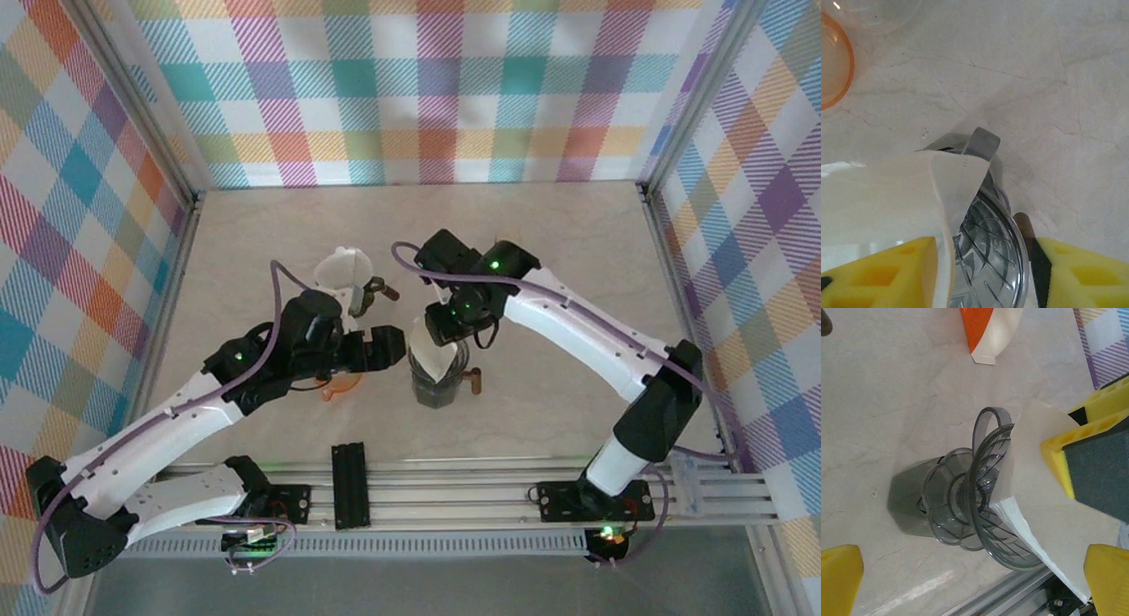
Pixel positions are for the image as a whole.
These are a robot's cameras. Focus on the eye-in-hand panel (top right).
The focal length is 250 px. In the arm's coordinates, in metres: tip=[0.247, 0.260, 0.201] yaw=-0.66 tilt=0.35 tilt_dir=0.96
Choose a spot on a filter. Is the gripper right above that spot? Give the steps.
Filter: pixel (875, 199)
Going straight down, the gripper lands at: (987, 167)
Gap right in the image ≈ -0.042 m
Gap up in the image ≈ 0.018 m (measured in the arm's xy plane; from this camera angle, the point appears below the landing spot)
Image right, in the arm's axes = (cos(yaw), sin(yaw)) = (cos(-0.66), sin(-0.66)) = (0.790, -0.613)
Image up, in the arm's axes = (-sin(yaw), cos(yaw)) = (0.613, 0.790)
Move = gap right × image right + gap up × image up = -0.042 × (0.790, -0.613) + 0.018 × (0.613, 0.790) = (-0.022, 0.040) m
New position = tip + move = (0.247, 0.260) + (-0.022, 0.040) = (0.225, 0.300) m
Length of the move = √((-0.022)² + 0.040²) = 0.046 m
Lined up (within 0.02 m)? 0.046 ≥ 0.02, so no
